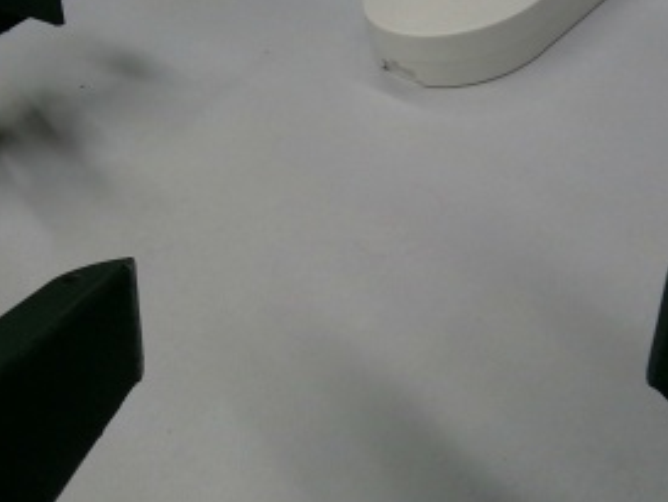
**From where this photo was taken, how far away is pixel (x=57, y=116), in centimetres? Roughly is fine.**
36 centimetres, roughly.

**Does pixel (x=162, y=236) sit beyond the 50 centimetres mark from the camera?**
no

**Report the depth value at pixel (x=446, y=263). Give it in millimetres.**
The camera is 202 millimetres from pixel (x=446, y=263).

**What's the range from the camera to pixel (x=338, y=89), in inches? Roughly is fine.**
It's 11 inches away.

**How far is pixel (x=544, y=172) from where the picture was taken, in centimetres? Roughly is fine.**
Pixel (x=544, y=172) sits about 21 centimetres away.

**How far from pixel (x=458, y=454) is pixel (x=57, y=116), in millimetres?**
They're about 339 millimetres apart.

